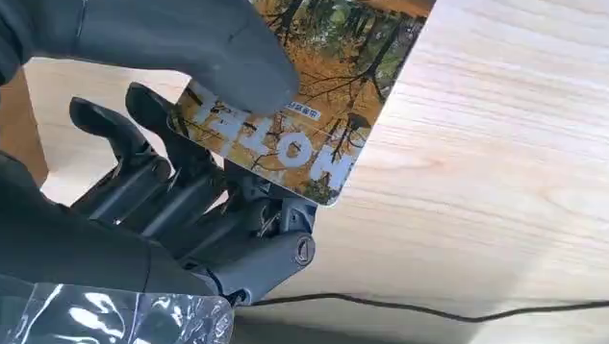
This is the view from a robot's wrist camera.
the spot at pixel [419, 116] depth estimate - 0.244 metres.
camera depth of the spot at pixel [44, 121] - 0.257 metres.
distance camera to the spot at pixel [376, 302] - 0.379 metres.
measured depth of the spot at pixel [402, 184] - 0.284 metres.
